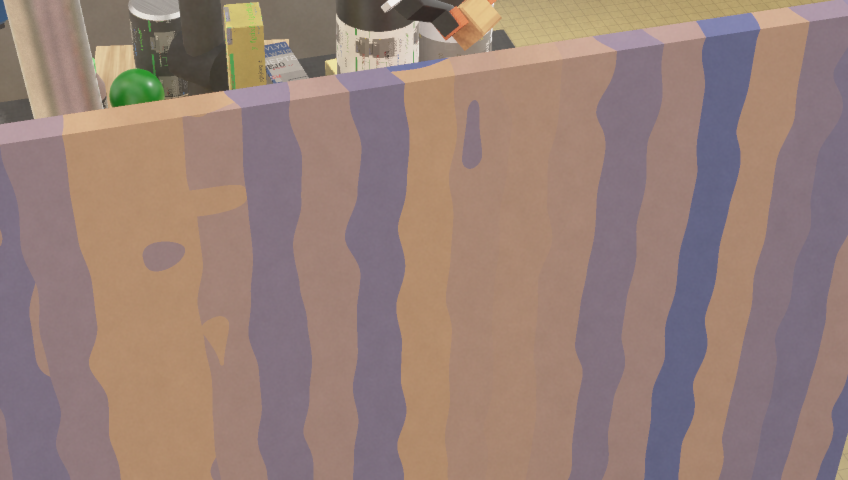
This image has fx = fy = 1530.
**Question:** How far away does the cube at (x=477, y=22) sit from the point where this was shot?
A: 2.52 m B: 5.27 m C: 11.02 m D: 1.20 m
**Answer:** D

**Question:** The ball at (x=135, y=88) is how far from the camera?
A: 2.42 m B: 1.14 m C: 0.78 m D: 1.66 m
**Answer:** D

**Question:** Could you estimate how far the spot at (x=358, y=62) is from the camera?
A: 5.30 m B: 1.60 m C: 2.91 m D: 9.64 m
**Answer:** B

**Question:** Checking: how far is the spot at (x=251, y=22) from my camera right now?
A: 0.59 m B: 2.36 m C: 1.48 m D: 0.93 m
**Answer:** C

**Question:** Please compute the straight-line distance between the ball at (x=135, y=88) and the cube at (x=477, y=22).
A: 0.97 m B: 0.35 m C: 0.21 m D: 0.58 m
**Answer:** D

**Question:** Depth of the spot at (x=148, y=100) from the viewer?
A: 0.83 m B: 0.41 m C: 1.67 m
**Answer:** C

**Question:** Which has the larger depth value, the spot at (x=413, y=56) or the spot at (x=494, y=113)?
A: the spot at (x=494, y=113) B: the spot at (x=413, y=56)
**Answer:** B

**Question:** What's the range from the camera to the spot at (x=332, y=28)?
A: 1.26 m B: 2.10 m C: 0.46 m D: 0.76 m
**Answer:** B

